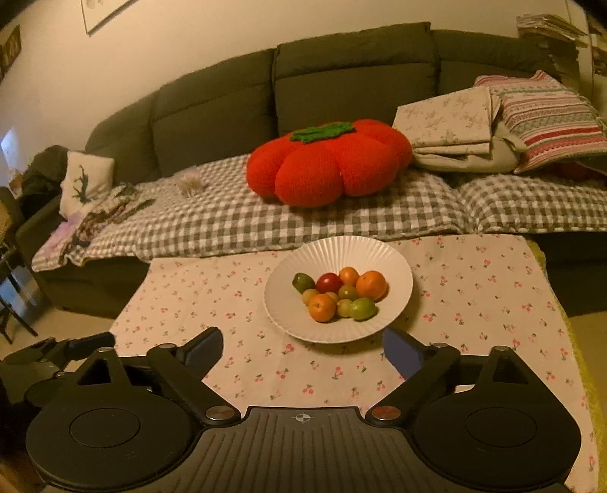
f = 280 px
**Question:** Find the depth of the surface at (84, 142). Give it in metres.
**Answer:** 1.254

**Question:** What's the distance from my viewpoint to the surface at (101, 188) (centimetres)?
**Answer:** 105.7

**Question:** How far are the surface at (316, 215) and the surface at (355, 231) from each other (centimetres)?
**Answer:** 8.2

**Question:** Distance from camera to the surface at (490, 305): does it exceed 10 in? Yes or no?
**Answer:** yes

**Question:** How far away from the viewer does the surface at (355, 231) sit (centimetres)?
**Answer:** 49.7

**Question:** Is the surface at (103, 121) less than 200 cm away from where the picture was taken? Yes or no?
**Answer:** yes

